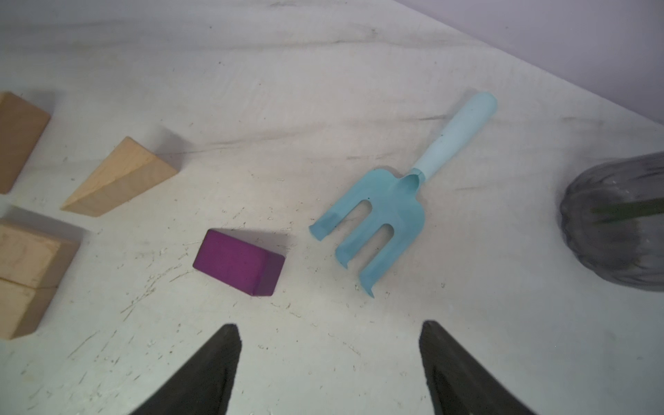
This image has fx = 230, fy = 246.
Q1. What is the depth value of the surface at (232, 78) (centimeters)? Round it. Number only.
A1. 22

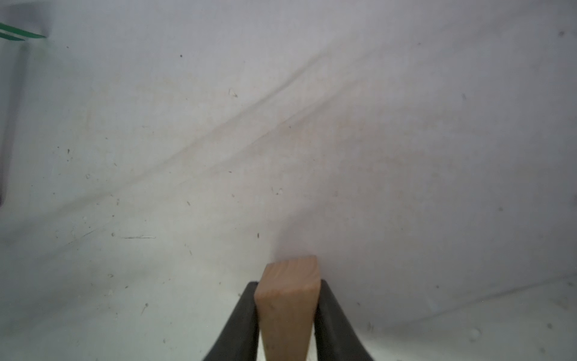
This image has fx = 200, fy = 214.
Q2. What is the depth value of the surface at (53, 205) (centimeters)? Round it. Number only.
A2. 16

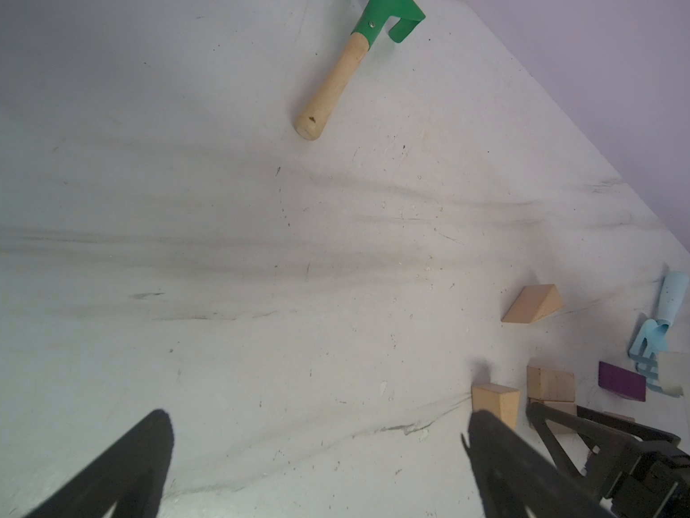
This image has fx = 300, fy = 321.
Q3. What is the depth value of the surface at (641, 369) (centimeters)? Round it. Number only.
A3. 45

